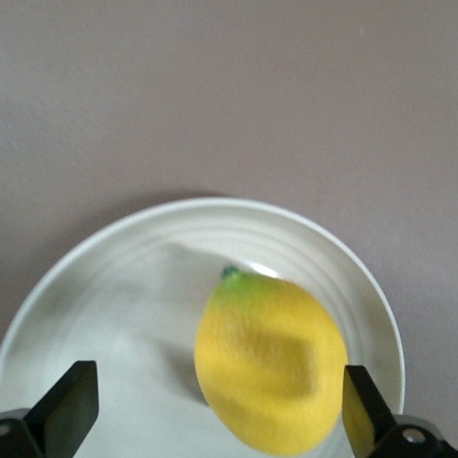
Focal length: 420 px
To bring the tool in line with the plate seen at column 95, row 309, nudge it left.
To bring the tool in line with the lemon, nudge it right.
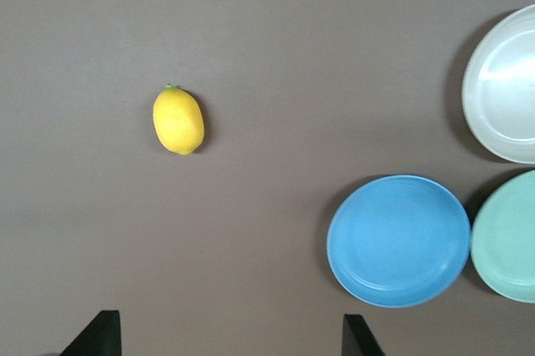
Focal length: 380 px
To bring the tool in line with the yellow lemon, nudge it left.
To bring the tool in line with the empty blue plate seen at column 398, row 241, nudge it right.
